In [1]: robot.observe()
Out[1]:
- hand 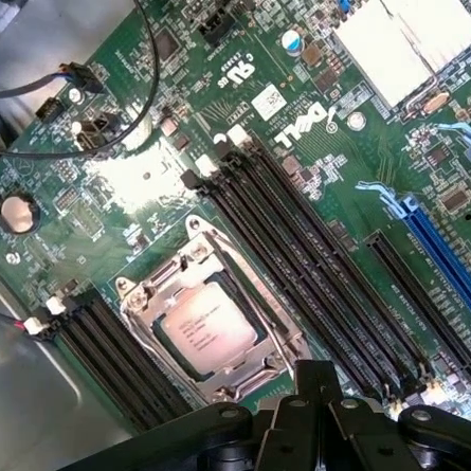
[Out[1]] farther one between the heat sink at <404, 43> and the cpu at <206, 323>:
The cpu.
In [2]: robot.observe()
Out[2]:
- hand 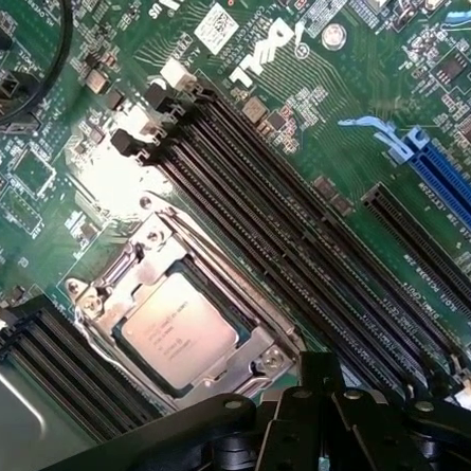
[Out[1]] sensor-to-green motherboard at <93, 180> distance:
22.0 cm.
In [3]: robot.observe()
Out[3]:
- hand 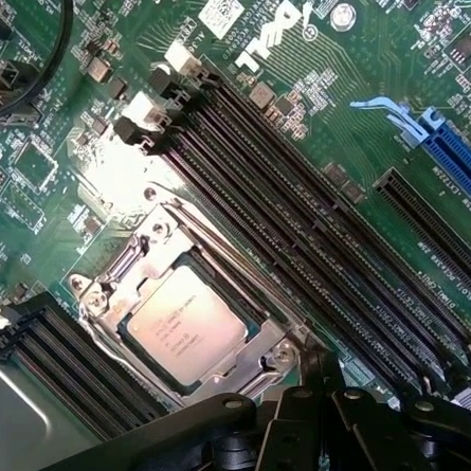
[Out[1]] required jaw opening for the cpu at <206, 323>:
4.6 cm.
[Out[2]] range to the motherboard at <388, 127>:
12.7 cm.
